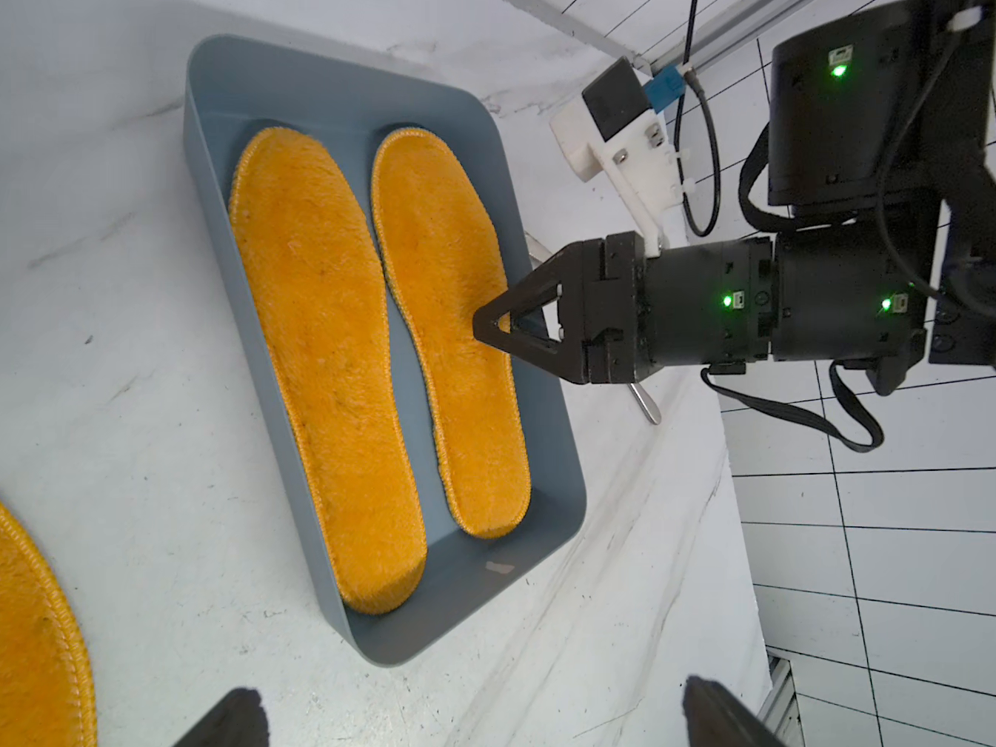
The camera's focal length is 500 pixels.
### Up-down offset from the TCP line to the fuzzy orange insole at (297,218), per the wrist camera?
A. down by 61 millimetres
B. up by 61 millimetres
B.

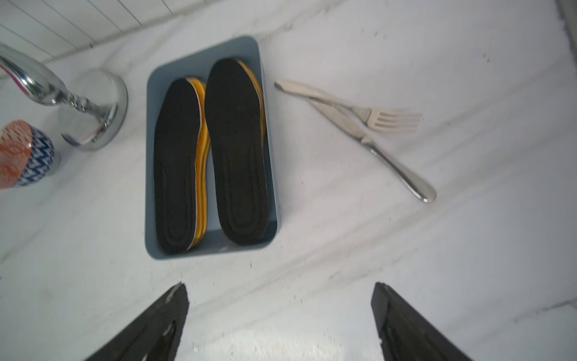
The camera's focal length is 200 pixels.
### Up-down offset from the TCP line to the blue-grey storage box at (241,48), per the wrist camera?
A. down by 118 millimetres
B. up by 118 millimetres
B.

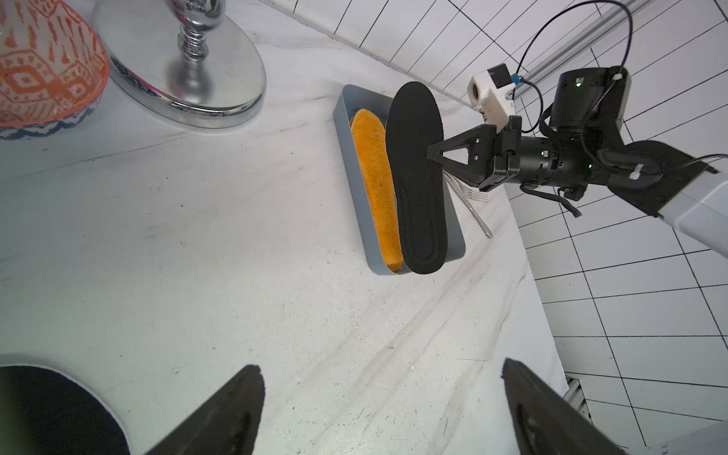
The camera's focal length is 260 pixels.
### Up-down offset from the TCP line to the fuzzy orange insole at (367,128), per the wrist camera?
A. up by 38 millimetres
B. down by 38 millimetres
A.

